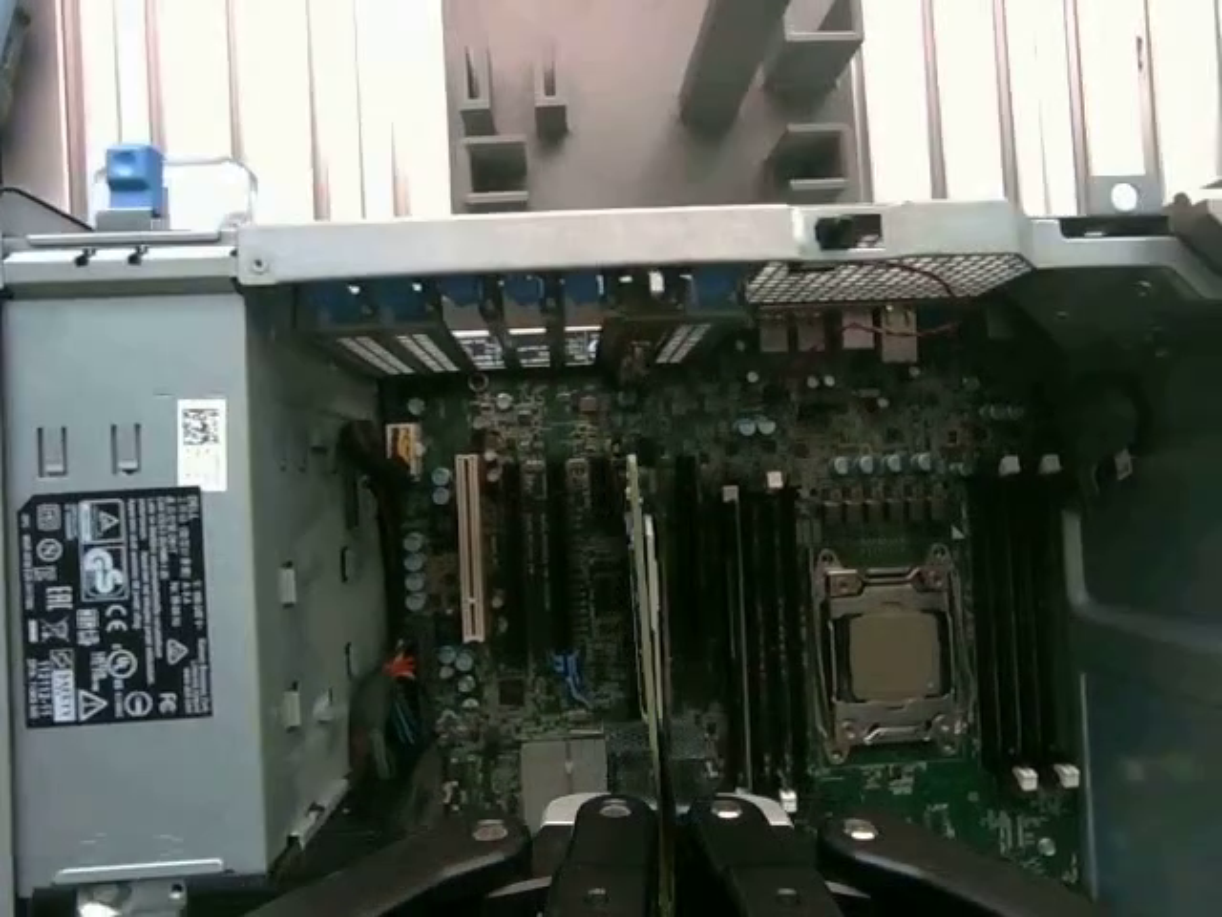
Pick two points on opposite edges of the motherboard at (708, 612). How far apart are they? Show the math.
Real span: about 32.1 cm
Edge pixels: (403, 625), (1063, 599)
Span in the image = sqrt((1063 - 403)^2 + (625 - 599)^2) = 661 px
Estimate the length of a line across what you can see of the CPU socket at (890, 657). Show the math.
Real span: about 8.3 cm
Edge pixels: (886, 568), (895, 742)
Span in the image = sqrt((895 - 886)^2 + (742 - 568)^2) = 174 px
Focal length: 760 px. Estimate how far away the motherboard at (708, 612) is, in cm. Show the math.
Distance from the camera = focal length * real span / span in the image = 760 * 32.1 / 661 = 36.9 cm
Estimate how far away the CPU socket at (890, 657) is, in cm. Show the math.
Distance from the camera = focal length * real span / span in the image = 760 * 8.3 / 174 = 36.3 cm
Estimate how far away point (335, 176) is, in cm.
37.6
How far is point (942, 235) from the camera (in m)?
0.218
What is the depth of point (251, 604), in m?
0.211
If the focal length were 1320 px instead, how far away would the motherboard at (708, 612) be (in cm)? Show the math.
Distance from the camera = focal length * real span / span in the image = 1320 * 32.1 / 661 = 64.1 cm
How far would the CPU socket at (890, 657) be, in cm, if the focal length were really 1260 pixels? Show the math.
Distance from the camera = focal length * real span / span in the image = 1260 * 8.3 / 174 = 60.1 cm
